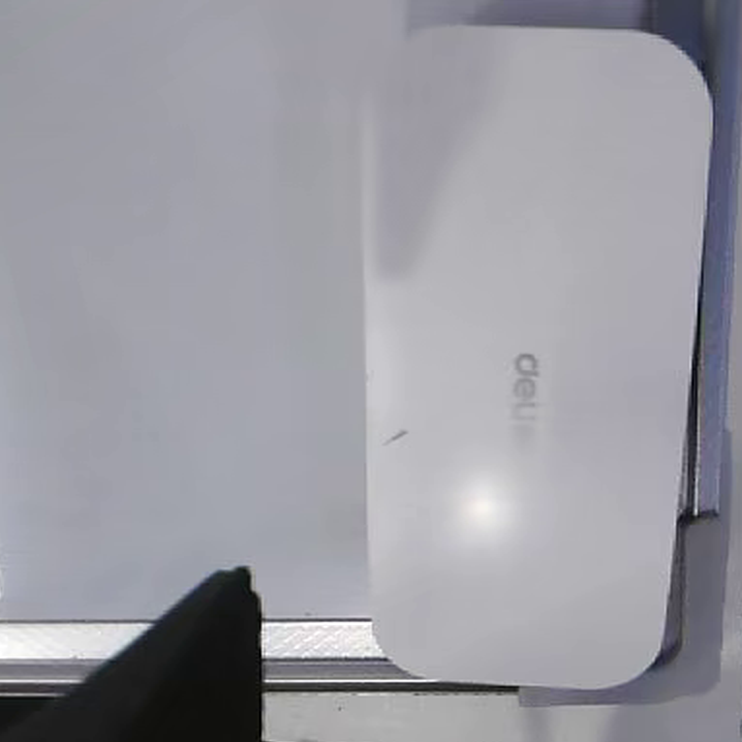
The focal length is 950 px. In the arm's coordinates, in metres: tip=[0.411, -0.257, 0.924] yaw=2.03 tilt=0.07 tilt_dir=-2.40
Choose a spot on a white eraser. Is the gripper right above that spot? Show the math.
White eraser: pixel (535, 347)
Where the gripper would land: (498, 442)
Error right in the picture ≈ 0.007 m
Error up in the picture ≈ 0.018 m
Picture right, in the arm's axes = (cos(yaw), sin(yaw)) = (cos(2.03), sin(2.03)) = (-0.443, 0.896)
Picture up, in the arm's axes = (-sin(yaw), cos(yaw)) = (-0.896, -0.443)
Move = error right × picture right + error up × picture up = 0.007 × (-0.443, 0.896) + 0.018 × (-0.896, -0.443) = (-0.019, -0.002) m
Target = tip + move = (0.411, -0.257) + (-0.019, -0.002) = (0.392, -0.259) m
Length of the move = √((-0.019)² + (-0.002)²) = 0.019 m
Lined up (within 0.02 m)? 0.019 < 0.02, so yes
